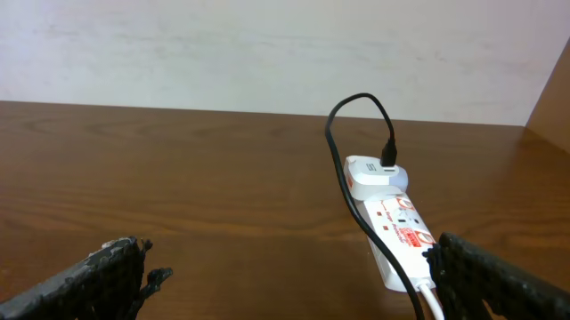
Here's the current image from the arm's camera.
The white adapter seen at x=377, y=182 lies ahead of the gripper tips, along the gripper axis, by 21.9 centimeters.
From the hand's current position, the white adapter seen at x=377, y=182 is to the right.
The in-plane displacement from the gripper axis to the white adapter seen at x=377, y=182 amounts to 10.7 centimeters to the right and 9.2 centimeters down.
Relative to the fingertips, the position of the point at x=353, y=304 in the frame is lower.
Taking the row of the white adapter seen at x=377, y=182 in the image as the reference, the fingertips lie below it.
